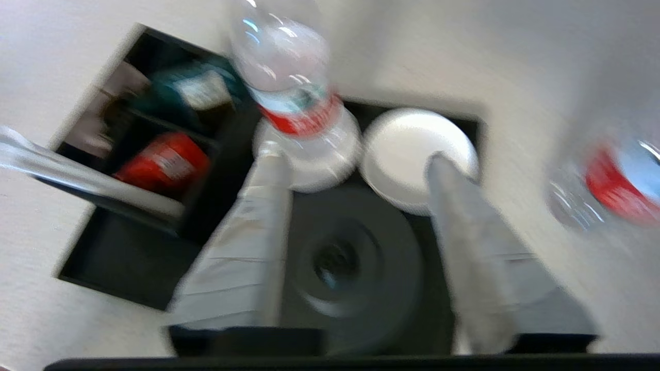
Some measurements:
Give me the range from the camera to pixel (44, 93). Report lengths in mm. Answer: Pixel (44, 93) appears at a camera distance of 425 mm.
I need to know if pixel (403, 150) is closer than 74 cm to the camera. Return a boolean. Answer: True
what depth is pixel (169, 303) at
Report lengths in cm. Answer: Measured from the camera, pixel (169, 303) is 29.2 cm away.
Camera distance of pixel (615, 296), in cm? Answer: The distance from the camera to pixel (615, 296) is 26.1 cm.
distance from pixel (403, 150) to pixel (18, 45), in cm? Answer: Pixel (18, 45) lies at a distance from pixel (403, 150) of about 55.4 cm.
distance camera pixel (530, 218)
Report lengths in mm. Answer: The camera sees pixel (530, 218) at a depth of 293 mm.
